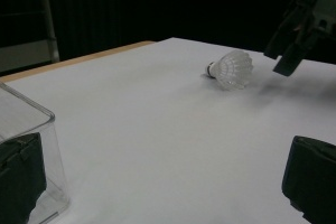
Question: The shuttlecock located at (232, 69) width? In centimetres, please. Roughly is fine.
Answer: About 6 centimetres

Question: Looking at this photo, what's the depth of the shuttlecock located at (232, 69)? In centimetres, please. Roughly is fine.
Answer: About 39 centimetres

